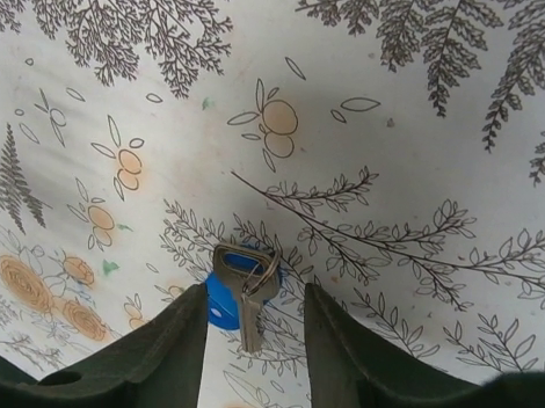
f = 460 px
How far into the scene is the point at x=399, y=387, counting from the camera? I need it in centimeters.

About 7 centimeters.

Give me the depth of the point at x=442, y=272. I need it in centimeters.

About 12 centimeters.

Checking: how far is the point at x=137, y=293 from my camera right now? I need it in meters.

About 0.20 meters.

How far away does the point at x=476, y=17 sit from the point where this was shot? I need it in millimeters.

About 93 millimeters.

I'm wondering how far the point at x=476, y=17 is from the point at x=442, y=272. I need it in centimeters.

About 6 centimeters.

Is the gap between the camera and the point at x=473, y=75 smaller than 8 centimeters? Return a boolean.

False

